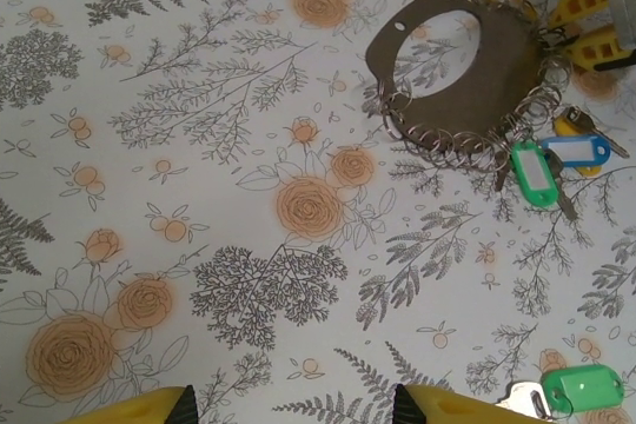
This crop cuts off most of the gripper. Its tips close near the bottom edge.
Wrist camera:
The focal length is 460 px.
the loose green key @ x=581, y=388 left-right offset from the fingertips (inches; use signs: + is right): +6.2
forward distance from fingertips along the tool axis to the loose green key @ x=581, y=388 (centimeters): 11.7
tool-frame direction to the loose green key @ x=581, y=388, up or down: down
